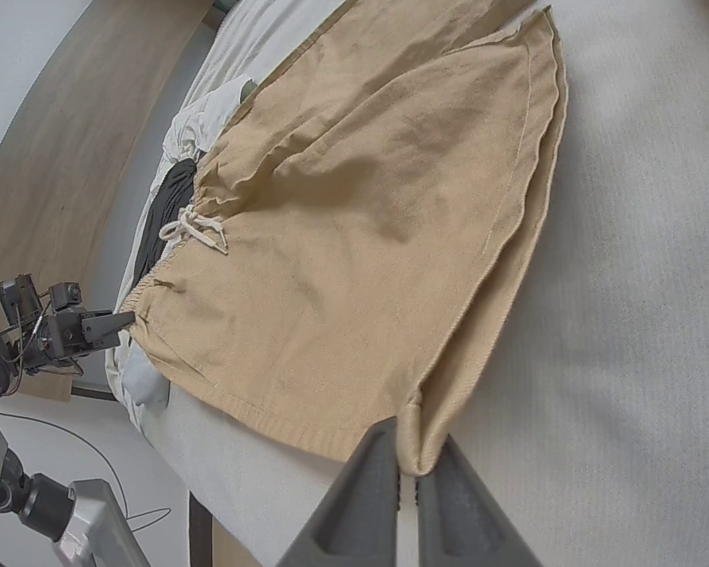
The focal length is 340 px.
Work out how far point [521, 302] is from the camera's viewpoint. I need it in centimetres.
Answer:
Around 15.4 cm.
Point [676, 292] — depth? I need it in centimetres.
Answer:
Its depth is about 10.2 cm.
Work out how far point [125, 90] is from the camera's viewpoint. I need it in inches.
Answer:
About 35.8 in.
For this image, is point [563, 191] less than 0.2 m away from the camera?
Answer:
yes
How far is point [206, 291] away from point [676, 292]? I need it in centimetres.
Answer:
36.7 cm or so.
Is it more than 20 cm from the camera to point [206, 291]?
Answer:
yes
